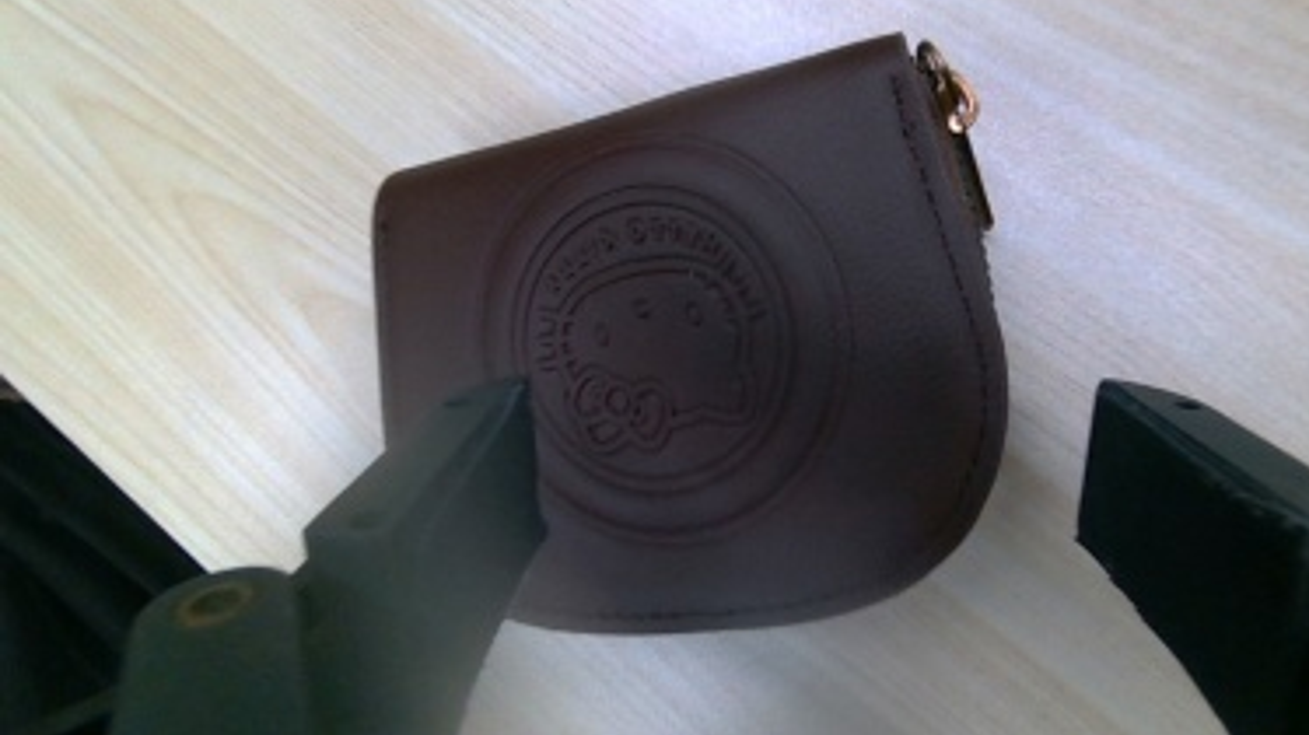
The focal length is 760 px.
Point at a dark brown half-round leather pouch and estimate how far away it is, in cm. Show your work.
Pixel: (698, 260)
Opposite edges: (628, 110), (769, 620)
Apparent span = sqrt((769 - 628)^2 + (620 - 110)^2) = 529 px
Physical span ≈ 8.5 cm
Distance = focal length * physical span / apparent span = 760 * 8.5 / 529 = 12.2 cm
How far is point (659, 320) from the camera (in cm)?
12.1
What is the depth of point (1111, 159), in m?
0.131
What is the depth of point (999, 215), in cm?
13.6
